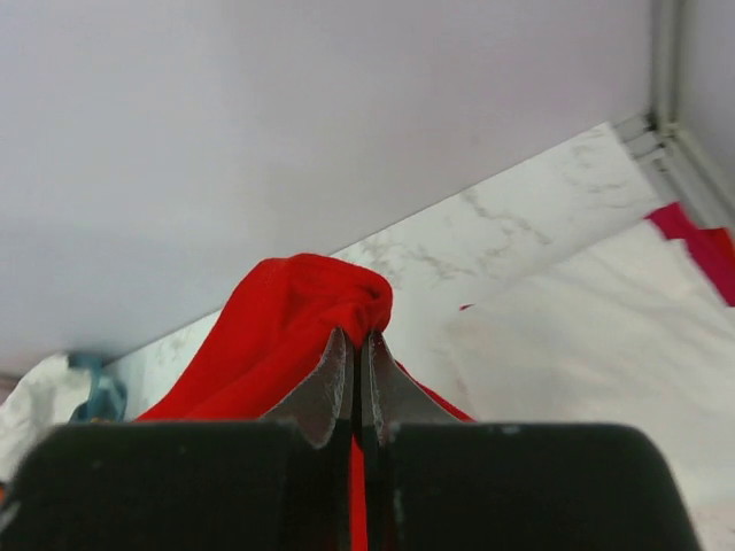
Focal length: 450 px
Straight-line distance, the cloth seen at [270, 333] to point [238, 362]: 0.019 m.
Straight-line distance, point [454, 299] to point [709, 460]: 0.310 m.
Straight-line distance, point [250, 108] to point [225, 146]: 0.060 m.
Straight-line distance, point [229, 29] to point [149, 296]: 0.490 m.
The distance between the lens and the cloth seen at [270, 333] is 0.165 m.
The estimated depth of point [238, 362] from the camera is 0.170 m.
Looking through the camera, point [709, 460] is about 0.324 m away.
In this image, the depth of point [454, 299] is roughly 0.582 m.
